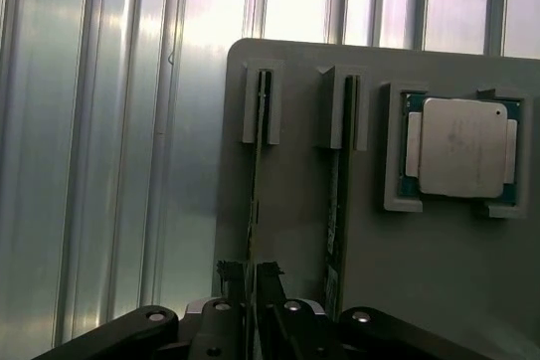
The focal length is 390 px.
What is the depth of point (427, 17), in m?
0.193
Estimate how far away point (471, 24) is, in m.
0.193
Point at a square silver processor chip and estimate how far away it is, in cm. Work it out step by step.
Position in the image: (462, 146)
Edge pixels: (460, 197), (465, 101)
Span in the image = sqrt((465 - 460)^2 + (197 - 101)^2) = 96 px
Real span: about 4.2 cm
Depth = focal length * real span / span in the image = 390 * 4.2 / 96 = 17.1 cm
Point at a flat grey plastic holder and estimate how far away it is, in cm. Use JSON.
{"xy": [301, 224], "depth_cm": 18.2}
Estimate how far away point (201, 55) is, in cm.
19.1
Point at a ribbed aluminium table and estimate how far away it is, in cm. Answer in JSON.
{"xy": [64, 133], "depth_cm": 19.0}
